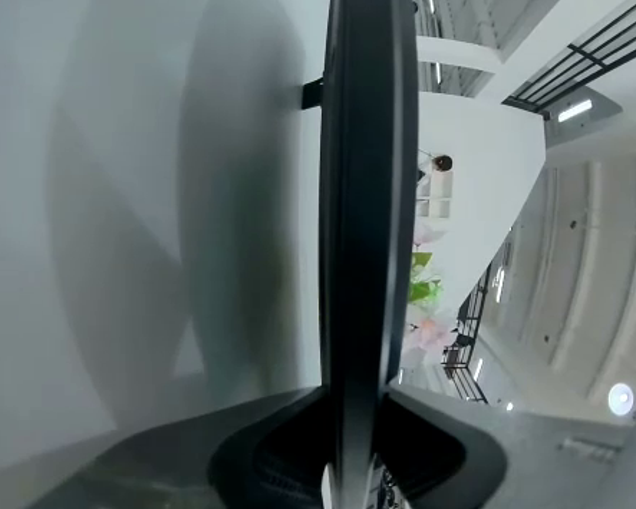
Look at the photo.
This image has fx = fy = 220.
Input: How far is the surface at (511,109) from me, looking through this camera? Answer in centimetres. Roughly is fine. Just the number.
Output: 223
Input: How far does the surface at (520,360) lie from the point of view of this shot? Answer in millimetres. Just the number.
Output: 3900
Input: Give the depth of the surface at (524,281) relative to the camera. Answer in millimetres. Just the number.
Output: 4603
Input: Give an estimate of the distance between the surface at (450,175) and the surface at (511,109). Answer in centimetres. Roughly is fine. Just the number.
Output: 164
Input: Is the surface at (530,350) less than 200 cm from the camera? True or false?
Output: false
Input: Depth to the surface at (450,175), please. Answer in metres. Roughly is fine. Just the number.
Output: 2.62
